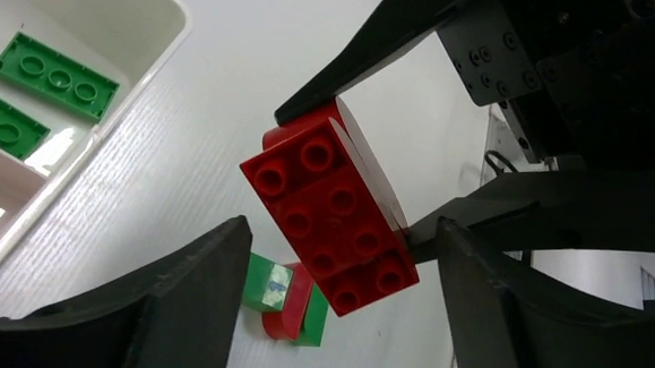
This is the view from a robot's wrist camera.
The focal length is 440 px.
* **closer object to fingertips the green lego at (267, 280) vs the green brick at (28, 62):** the green lego
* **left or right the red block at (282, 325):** left
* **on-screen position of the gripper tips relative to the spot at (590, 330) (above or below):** above
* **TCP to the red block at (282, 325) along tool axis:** 4.3 centimetres
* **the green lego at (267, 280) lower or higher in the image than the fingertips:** lower
